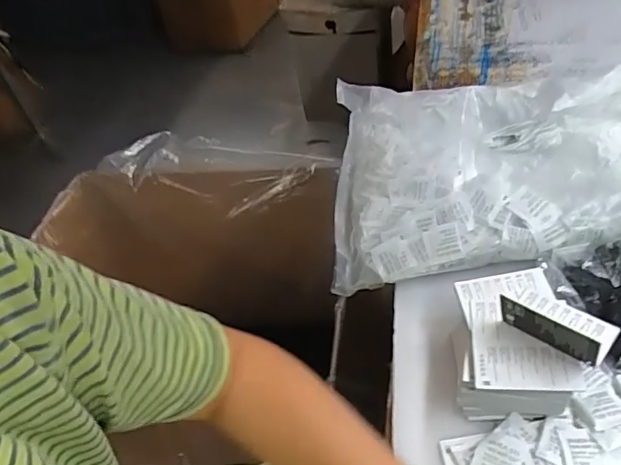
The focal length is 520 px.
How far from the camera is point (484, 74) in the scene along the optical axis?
940 mm

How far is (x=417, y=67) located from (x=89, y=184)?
75.8cm

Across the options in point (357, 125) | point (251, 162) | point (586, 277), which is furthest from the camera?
point (251, 162)

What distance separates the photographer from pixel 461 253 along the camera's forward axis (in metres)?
0.554

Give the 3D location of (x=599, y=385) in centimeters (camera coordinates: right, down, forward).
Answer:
(26.7, 14.1, 45.5)

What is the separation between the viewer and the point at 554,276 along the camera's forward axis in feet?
1.737

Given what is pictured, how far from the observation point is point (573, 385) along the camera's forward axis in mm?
410

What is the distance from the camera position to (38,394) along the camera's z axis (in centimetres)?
23.4

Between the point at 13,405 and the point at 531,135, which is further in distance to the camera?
the point at 531,135

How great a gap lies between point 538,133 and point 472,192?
127 millimetres

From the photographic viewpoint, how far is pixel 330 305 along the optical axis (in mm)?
1352

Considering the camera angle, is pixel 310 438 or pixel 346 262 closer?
pixel 310 438

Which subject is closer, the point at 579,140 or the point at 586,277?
the point at 586,277

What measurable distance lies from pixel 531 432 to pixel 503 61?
0.763m

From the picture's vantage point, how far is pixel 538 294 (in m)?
0.490

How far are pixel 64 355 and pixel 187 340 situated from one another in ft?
0.298

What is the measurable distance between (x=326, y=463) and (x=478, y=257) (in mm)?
297

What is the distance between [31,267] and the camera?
0.240 meters

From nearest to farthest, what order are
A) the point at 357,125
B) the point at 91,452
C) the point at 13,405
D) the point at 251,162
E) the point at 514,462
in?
the point at 13,405 < the point at 91,452 < the point at 514,462 < the point at 357,125 < the point at 251,162

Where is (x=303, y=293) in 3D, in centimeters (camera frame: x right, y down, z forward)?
(-1.3, 15.5, 135.2)

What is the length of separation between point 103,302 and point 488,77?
848 millimetres

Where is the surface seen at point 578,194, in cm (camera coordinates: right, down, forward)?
(29.9, -4.3, 55.3)

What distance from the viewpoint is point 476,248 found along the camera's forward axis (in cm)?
55.0
